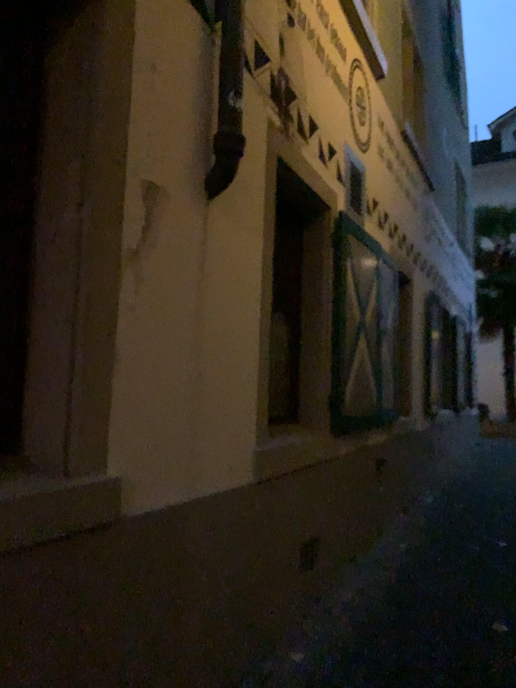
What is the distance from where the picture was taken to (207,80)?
2305mm

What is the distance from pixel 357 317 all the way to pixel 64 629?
9.95 ft

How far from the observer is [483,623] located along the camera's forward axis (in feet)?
10.7

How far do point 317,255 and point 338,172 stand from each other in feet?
2.19

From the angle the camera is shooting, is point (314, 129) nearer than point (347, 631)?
No

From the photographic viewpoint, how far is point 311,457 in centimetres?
343

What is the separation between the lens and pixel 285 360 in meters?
3.98

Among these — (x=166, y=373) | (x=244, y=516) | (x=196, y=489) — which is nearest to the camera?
(x=166, y=373)

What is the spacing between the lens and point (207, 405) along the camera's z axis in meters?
2.40

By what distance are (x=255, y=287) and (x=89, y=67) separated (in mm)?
1262

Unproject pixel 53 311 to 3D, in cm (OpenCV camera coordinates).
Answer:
(-61, -7, 173)

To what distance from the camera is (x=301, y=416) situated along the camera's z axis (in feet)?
12.5

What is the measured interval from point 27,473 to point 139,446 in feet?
1.35

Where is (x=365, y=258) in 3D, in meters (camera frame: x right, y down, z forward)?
(0.82, -0.60, 4.39)

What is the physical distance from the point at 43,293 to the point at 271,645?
2.09 m

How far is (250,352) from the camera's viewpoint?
2.74 m

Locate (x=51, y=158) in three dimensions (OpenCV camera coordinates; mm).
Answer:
(-646, -558, 1814)

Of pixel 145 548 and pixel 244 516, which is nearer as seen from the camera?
pixel 145 548

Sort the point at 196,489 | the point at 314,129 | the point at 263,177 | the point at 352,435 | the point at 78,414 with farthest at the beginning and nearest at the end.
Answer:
1. the point at 352,435
2. the point at 314,129
3. the point at 263,177
4. the point at 196,489
5. the point at 78,414

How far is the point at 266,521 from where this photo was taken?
2863mm

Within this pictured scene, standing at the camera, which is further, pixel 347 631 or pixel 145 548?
pixel 347 631

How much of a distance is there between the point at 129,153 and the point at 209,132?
1.64 ft

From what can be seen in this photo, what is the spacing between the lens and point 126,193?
192 cm
